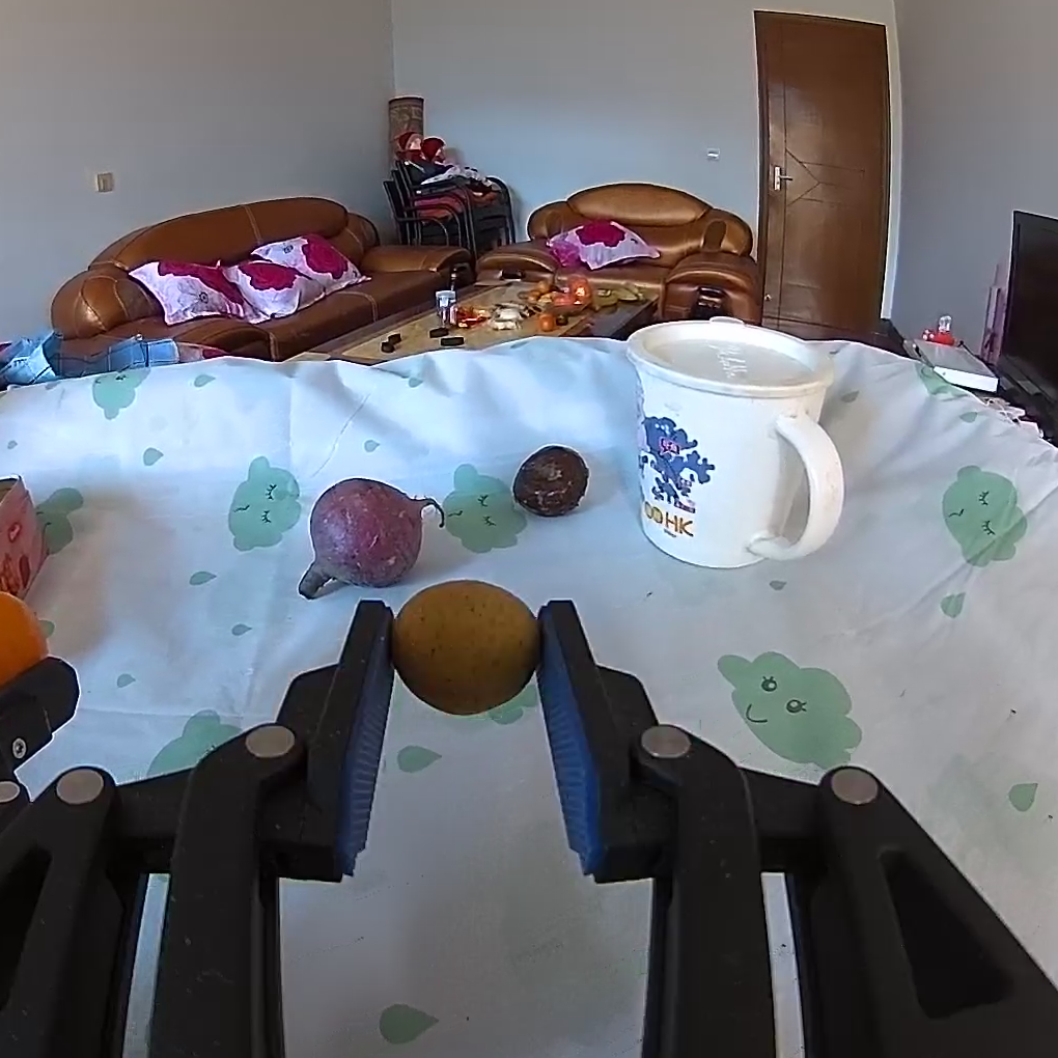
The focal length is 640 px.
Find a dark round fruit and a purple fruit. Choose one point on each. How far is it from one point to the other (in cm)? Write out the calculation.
Dark round fruit: pixel (554, 481), depth ≈ 32.9 cm
Purple fruit: pixel (365, 533), depth ≈ 25.9 cm
Difference in the image plane ≈ 9.0 cm
Depth difference = 32.9 − 25.9 = 7.0 cm
Straight-line distance = √(difference in the image plane² + depth difference²) = √(9.0² + 7.0²) = 11.4 cm
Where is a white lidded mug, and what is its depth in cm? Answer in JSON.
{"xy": [728, 440], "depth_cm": 25.1}
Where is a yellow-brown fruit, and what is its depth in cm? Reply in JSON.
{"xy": [466, 644], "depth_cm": 10.8}
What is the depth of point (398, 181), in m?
3.993
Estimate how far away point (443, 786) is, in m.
0.185
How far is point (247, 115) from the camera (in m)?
3.106
